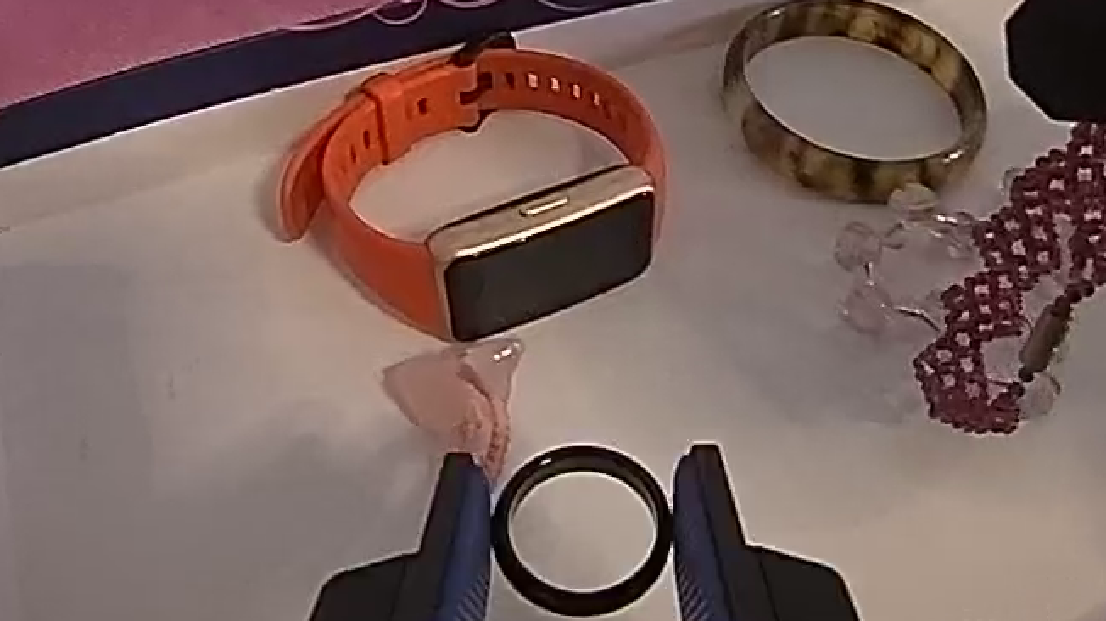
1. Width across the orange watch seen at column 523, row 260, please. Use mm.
approximately 68 mm
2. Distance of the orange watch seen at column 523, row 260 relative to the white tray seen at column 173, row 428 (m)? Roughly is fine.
approximately 0.07 m
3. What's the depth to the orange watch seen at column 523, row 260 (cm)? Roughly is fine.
approximately 18 cm
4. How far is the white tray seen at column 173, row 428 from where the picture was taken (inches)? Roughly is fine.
approximately 7 in
